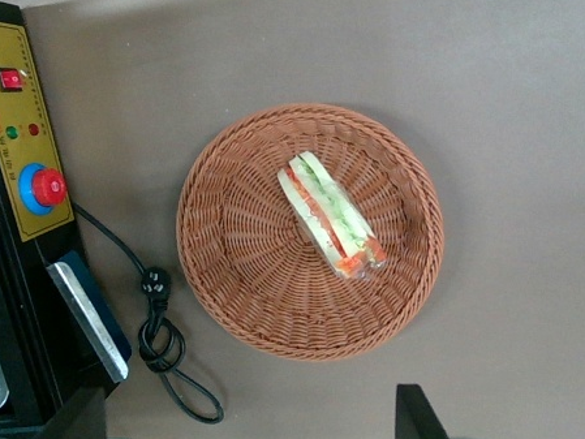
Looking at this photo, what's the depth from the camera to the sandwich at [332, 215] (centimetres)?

48.7 cm.

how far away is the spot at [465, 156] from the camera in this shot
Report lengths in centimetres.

55.8 cm.

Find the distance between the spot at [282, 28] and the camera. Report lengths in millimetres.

559 mm.

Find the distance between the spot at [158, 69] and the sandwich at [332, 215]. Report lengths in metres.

0.280 m.

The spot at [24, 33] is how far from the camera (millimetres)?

584 mm.

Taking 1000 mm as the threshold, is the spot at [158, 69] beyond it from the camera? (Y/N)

N.

